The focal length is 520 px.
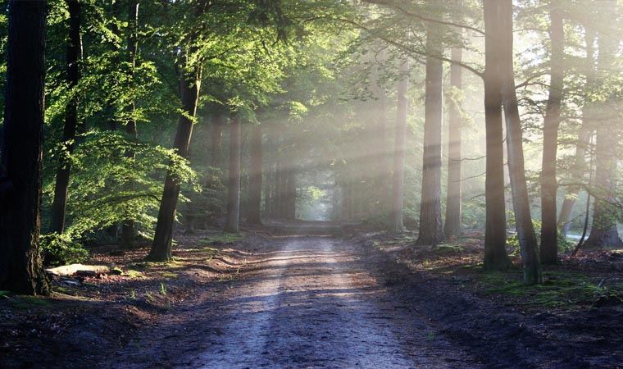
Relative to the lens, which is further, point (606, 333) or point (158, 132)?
point (158, 132)

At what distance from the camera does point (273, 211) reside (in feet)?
210

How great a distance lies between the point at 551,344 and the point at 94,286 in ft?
29.3

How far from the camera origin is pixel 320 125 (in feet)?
120

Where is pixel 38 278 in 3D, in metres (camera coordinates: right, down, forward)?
(-4.76, 1.64, 9.13)

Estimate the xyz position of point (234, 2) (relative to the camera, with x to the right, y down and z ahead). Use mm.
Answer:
(-1986, -4677, 13414)

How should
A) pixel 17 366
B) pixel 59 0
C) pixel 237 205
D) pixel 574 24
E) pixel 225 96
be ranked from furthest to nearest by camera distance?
pixel 237 205, pixel 225 96, pixel 574 24, pixel 59 0, pixel 17 366

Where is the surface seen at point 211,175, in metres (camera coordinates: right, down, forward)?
(-5.14, -0.48, 26.78)

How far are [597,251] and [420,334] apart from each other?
12.8 metres

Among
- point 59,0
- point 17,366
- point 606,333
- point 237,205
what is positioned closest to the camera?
point 17,366

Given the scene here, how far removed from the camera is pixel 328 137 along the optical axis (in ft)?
122

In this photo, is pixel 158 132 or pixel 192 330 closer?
pixel 192 330

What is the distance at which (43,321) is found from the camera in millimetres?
7555

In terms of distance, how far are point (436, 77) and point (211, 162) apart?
1478 centimetres

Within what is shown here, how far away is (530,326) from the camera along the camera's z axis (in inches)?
306

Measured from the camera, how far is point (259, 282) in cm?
1391

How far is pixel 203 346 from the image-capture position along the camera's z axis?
745 cm

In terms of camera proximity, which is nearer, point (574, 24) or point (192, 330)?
point (192, 330)

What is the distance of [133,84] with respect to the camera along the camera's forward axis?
14266 mm

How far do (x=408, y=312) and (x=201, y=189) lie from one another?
8518 mm

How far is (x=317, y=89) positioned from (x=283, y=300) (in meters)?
23.7

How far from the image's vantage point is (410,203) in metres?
35.2

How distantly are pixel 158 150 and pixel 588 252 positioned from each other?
14.5 metres
